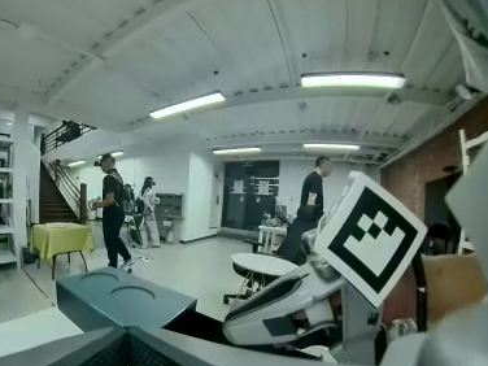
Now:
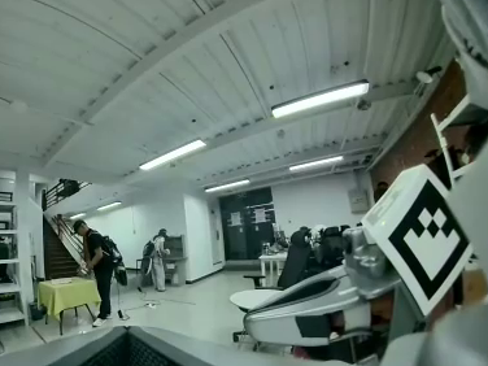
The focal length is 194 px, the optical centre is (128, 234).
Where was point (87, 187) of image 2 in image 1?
[90, 133]
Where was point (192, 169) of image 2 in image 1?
[204, 126]
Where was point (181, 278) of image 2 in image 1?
[175, 237]
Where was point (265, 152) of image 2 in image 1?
[282, 123]
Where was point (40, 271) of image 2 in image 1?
[35, 217]
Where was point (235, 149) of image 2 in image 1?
[252, 113]
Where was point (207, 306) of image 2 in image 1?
[199, 267]
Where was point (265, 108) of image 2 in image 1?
[293, 75]
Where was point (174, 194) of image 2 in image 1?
[181, 150]
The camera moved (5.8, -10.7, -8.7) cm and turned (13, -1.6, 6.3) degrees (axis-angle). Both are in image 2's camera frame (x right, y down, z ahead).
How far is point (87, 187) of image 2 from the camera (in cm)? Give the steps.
In image 1: (90, 133)
Lens distortion: too large to triangulate
Depth by eye ≈ 588.1 cm
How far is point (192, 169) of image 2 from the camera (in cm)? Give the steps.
In image 1: (204, 126)
Lens distortion: too large to triangulate
Depth by eye ≈ 456.4 cm
